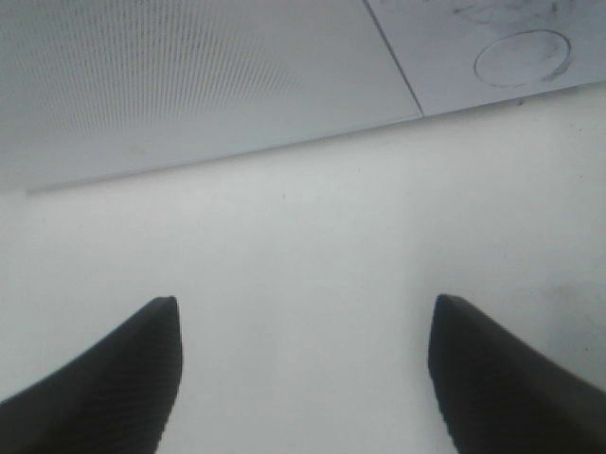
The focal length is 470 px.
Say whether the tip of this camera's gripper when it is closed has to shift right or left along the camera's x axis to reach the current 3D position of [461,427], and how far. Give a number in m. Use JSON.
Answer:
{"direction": "right", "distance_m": 0.034}

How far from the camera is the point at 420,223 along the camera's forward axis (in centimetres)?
23.9

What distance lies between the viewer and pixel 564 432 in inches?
2.59

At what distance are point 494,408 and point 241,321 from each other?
191 millimetres

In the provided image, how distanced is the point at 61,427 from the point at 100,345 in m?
0.027

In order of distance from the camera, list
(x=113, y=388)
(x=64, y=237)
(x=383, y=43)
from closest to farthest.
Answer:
(x=113, y=388) < (x=383, y=43) < (x=64, y=237)

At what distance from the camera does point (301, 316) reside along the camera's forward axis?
0.250 metres

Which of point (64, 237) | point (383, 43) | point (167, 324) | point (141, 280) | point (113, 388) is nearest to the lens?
point (113, 388)

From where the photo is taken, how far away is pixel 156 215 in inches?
12.42

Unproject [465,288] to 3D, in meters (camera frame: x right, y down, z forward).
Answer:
(0.075, 0.037, 0.220)

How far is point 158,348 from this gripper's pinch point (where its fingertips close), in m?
0.036

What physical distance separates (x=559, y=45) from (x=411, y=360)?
14.7 cm

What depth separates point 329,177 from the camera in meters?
0.271

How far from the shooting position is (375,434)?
0.216 m

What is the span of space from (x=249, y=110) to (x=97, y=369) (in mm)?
190

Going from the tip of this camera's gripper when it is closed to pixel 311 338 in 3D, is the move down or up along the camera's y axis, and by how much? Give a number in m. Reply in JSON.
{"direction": "down", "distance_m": 0.036}

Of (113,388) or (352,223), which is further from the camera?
(352,223)

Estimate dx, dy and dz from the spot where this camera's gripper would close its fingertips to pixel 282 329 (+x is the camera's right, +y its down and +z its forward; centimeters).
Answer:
(-1.1, 3.3, 13.1)

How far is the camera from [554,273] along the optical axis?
0.207 metres

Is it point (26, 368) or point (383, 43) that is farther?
point (26, 368)

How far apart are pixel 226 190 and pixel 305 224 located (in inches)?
2.44

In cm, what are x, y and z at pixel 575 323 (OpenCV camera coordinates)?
(11.3, 4.8, 19.8)

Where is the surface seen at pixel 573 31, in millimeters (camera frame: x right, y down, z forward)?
(102, -67, 180)

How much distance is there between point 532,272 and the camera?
21.1 cm

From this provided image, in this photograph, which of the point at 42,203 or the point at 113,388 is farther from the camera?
the point at 42,203

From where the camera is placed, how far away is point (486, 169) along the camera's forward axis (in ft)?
0.770

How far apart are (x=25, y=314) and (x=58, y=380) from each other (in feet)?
0.995
